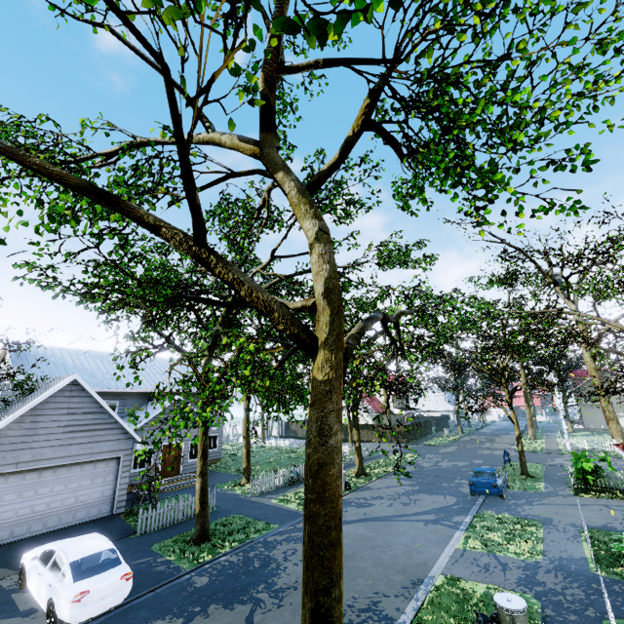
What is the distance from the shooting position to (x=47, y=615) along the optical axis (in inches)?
323

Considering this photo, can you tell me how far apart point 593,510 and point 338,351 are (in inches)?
783

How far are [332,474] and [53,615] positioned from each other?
10365 millimetres

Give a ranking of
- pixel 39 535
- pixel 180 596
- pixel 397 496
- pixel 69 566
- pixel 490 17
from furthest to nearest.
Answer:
1. pixel 397 496
2. pixel 39 535
3. pixel 180 596
4. pixel 69 566
5. pixel 490 17

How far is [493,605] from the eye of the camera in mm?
8477

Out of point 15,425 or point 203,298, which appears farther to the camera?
point 15,425

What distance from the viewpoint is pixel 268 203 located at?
338 inches

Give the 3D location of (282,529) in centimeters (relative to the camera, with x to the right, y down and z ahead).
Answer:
(-135, 988, 1414)

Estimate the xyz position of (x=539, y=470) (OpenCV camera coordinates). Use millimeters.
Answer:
(17718, 12330, 24281)

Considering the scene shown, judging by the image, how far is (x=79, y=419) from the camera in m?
13.9

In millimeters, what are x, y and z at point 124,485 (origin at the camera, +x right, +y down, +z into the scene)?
(-8939, 8242, 14859)

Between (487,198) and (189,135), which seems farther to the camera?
(487,198)

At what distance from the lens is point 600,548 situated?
11508mm

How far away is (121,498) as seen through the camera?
577 inches

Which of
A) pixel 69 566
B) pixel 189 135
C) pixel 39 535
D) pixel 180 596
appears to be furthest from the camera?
pixel 39 535

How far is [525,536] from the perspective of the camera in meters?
12.7

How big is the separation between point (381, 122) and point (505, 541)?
50.3ft

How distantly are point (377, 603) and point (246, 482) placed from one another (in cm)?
1363

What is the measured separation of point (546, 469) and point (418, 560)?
791 inches

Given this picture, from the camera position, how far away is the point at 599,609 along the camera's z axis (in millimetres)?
8258

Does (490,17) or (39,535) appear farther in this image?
(39,535)

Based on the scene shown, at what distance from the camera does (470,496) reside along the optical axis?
60.1 feet

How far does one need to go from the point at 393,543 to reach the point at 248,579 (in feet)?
19.3
